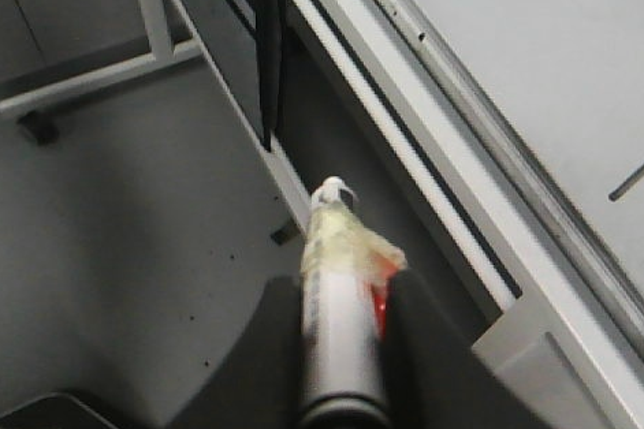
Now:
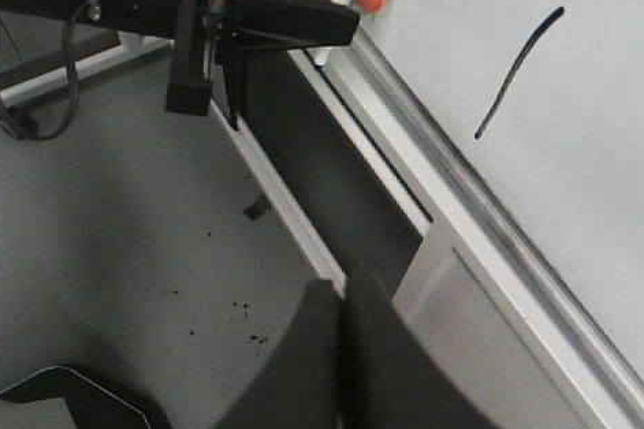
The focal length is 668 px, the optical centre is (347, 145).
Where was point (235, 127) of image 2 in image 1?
[268, 148]
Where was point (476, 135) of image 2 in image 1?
[612, 197]
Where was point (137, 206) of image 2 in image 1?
[156, 223]
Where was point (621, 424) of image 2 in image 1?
out of view
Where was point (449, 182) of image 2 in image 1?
[548, 248]
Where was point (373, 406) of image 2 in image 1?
on the gripper
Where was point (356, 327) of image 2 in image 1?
on the gripper
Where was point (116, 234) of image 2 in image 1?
[132, 251]
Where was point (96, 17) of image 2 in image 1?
moved
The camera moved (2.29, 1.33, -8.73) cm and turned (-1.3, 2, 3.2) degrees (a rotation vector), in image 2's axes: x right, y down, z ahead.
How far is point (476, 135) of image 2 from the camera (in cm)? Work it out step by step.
In image 1: (612, 197)
Lens distortion: small
Corrected for the turn = (612, 197) rotated by (1.3, -2, -3.2) degrees = (587, 167)
Shift in x = 587 - 476 = 111 px
Pixels from centre = 587 - 347 = 240 px
Depth = (focal length × move right - pixels from centre × move ahead) / shift = (668 × 2.29 - 240 × (-8.73)) / 111 = (1529.72 - (-2095.2)) / 111 = 3624.92 / 111 = 32.7 cm
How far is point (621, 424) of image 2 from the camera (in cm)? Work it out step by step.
In image 1: out of view, so can't triangulate
Estimated depth ≈ 34.2 cm
